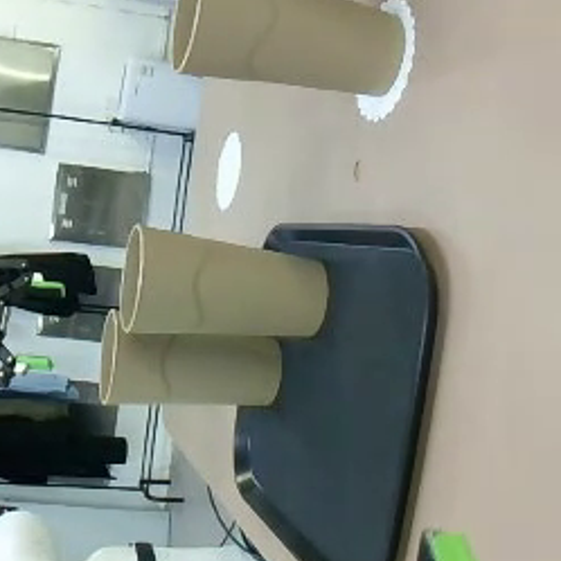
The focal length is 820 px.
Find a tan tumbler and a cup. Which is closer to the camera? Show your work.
Tan tumbler: pixel (246, 25), depth: about 51.9 cm
Cup: pixel (185, 282), depth: about 61.4 cm
Depths: 51.9 < 61.4
Closer to the camera: tan tumbler
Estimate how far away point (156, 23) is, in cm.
424.5
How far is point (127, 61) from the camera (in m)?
4.230
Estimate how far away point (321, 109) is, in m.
0.708
